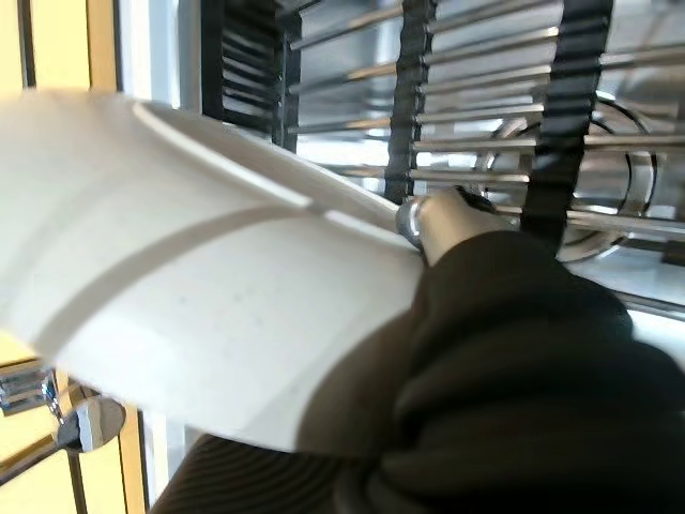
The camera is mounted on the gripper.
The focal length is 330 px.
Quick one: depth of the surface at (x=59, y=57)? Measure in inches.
The camera is 10.1 in from the surface at (x=59, y=57).
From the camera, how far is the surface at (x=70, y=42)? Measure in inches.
The surface at (x=70, y=42) sits about 10.1 in away.
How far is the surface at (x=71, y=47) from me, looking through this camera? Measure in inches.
10.2 in, roughly.
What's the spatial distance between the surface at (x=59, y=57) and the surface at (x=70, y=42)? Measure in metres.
I'd say 0.015 m.
